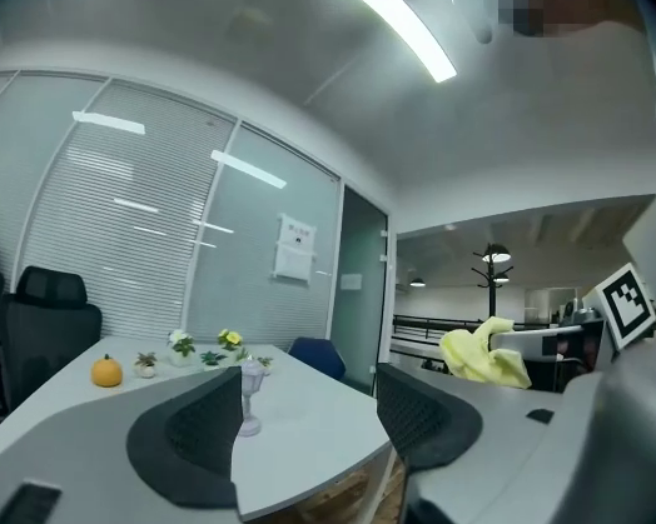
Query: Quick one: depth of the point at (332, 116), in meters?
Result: 2.023
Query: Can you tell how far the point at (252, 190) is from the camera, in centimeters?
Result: 130.0
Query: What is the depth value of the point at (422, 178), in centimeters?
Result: 250.5
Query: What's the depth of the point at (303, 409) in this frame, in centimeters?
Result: 47.8
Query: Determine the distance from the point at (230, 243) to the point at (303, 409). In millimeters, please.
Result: 1065
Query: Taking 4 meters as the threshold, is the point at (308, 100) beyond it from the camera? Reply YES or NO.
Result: NO
